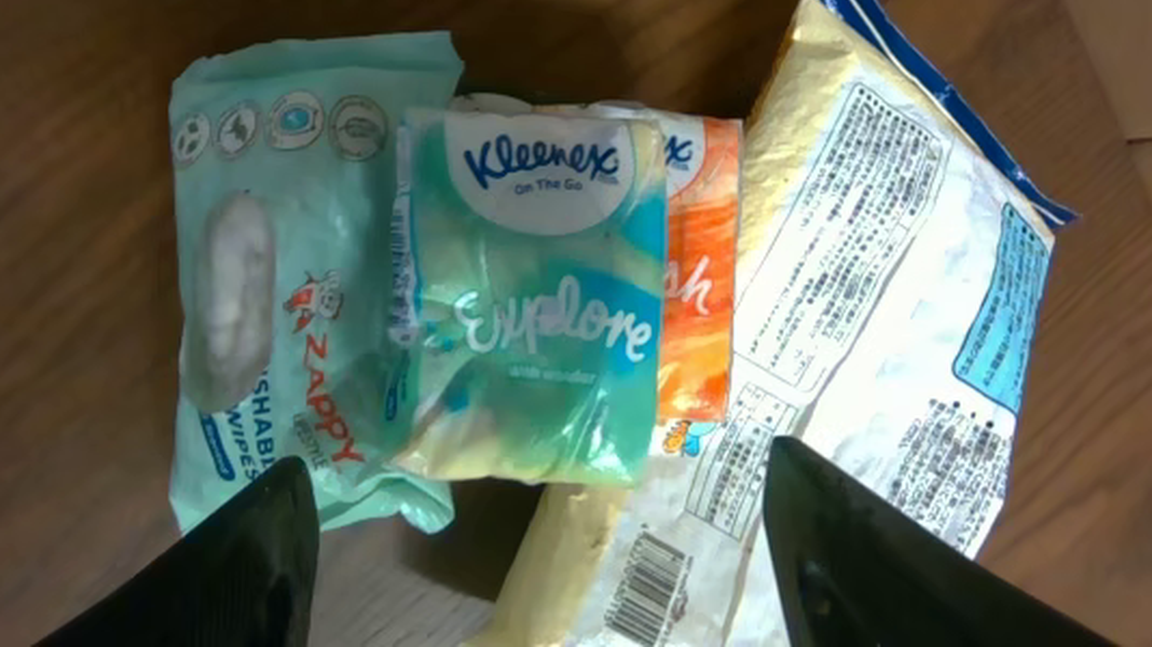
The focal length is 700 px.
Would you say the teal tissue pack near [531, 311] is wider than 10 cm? no
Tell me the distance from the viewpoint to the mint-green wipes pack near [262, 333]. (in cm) 16 cm
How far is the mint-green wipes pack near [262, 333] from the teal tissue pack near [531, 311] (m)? 0.06 m
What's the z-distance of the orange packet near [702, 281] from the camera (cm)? 16 cm
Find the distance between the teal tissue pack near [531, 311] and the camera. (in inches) 5 in
